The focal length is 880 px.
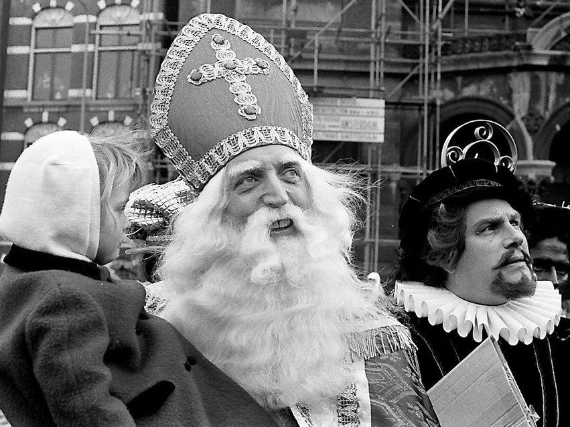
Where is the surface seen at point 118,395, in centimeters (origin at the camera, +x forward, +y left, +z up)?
(208, 40, -43)

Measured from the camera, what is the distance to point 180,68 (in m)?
2.89

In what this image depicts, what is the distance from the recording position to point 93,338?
203 centimetres

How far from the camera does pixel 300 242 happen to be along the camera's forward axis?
256 centimetres

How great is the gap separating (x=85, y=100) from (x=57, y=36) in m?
1.54

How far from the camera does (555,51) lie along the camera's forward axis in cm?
1260

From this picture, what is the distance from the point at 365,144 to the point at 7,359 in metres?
11.6

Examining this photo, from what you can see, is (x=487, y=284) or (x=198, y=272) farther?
(x=487, y=284)

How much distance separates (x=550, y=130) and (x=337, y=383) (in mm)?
11042

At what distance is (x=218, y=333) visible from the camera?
8.39ft

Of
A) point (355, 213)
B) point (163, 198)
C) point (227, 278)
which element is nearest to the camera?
point (227, 278)

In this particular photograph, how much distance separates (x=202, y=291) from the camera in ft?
8.45

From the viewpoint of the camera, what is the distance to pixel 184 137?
2.83 m

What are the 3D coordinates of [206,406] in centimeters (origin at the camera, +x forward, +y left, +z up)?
(230, 21, -51)

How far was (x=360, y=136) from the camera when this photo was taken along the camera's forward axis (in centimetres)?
1247

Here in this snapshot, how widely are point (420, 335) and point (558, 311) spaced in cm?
57

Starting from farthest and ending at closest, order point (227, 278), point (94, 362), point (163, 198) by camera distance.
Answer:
point (163, 198), point (227, 278), point (94, 362)

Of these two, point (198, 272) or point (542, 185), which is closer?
point (198, 272)

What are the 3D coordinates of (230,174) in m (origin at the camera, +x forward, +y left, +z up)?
(2.61, 0.16, 0.12)

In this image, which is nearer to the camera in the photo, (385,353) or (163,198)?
(385,353)

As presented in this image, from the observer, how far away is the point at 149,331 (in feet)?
7.56

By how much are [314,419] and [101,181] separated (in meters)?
0.88

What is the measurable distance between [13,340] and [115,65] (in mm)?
15228
